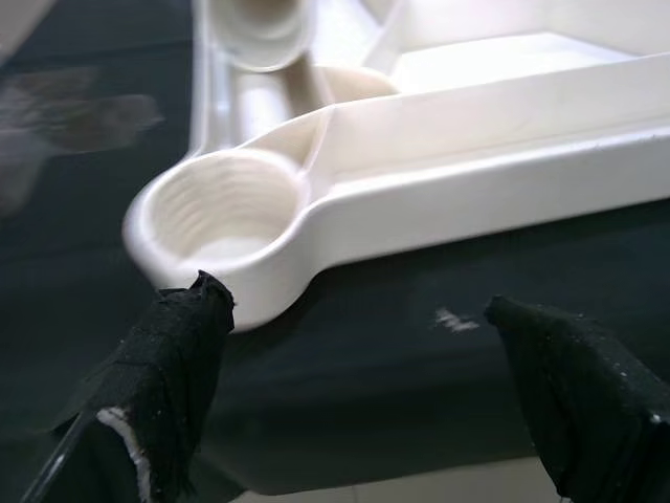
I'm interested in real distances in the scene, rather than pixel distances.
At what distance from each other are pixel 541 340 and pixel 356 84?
0.486ft

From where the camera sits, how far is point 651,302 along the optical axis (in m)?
0.15

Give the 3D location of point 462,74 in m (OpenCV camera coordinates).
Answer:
(0.070, -0.102, 0.244)

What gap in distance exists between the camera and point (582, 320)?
8.0 centimetres

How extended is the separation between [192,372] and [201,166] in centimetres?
9.1

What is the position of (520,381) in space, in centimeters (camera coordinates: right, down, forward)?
(3.8, 2.7, 9.0)

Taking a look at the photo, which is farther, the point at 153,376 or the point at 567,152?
the point at 567,152

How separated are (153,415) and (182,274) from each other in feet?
0.22

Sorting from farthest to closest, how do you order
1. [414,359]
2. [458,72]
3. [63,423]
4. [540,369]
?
[458,72] > [414,359] > [540,369] > [63,423]

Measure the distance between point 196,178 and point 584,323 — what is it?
0.407 feet

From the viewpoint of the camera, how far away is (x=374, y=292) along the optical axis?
0.16 metres

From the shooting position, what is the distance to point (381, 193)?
144mm

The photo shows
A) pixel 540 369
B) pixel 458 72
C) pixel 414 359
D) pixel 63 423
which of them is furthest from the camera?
pixel 458 72

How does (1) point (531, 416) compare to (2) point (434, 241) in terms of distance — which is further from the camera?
(2) point (434, 241)

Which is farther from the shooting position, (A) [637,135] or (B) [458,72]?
(B) [458,72]

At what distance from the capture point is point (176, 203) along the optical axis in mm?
147

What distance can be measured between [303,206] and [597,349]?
3.70 inches

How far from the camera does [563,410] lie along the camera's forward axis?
0.08 metres

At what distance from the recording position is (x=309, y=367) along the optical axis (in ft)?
0.45

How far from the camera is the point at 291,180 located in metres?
0.15

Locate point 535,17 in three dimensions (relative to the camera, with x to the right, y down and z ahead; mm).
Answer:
(124, -149, 269)

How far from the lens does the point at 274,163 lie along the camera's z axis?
14.9 cm
